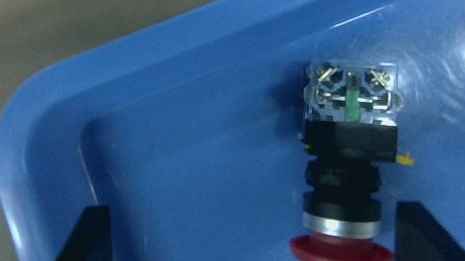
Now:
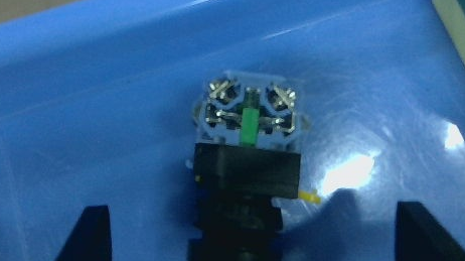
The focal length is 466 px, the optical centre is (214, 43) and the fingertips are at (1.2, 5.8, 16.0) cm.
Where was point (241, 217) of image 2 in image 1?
[346, 177]
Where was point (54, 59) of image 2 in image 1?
[179, 56]
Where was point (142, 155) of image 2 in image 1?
[255, 125]
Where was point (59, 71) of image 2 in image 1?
[182, 63]
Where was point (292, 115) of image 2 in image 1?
[388, 94]
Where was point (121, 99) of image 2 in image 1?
[232, 80]
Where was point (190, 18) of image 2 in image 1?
[292, 14]
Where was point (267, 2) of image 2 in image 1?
out of view
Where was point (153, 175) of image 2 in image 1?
[266, 141]
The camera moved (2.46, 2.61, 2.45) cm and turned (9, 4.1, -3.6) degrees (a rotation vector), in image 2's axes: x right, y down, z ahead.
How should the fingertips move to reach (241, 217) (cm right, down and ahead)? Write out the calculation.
Match in image 1: (346, 177)
Lens distortion: small
With the camera's turn undone = (346, 177) rotated by (-9, -4.1, 3.6) degrees = (306, 265)
Disparity in x = 306 - 241 = 65 px
Pixels from centre = 306 - 214 = 92 px
Depth = (focal length * move right - pixels from centre * move ahead) / disparity = (466 * 2.46 - 92 * 2.45) / 65 = (1146.36 - 225.4) / 65 = 920.96 / 65 = 14.2 cm
Right of the camera = (x - centre x) * depth / focal length = (241 - 214) * 14.2 / 466 = 0.8 cm
Down from the camera = (y - centre y) * depth / focal length = (217 - 43) * 14.2 / 466 = 5.3 cm
From the fingertips = (right, down, depth) - fingertips = (0.8, 5.3, 14.2) - (1.2, 5.8, 16.0) = (-0.4, -0.5, -1.8) cm
Is that point where the fingertips would close? yes
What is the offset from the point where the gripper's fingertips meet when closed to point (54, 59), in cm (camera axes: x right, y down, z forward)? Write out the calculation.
Match in image 1: (179, 56)
Lens distortion: small
With the camera's turn undone = (179, 56) rotated by (-9, -4.1, 3.6) degrees = (141, 127)
Disparity in x = 141 - 54 = 87 px
Pixels from centre = 141 - 214 = -73 px
Depth = (focal length * move right - pixels from centre * move ahead) / disparity = (466 * 2.46 - (-73) * 2.45) / 87 = (1146.36 - (-178.85)) / 87 = 1325.21 / 87 = 15.2 cm
Right of the camera = (x - centre x) * depth / focal length = (54 - 214) * 15.2 / 466 = -5.2 cm
Down from the camera = (y - centre y) * depth / focal length = (59 - 43) * 15.2 / 466 = 0.5 cm
From the fingertips = (right, down, depth) - fingertips = (-5.2, 0.5, 15.2) - (1.2, 5.8, 16.0) = (-6.4, -5.3, -0.8) cm
Is that point where the fingertips would close? no
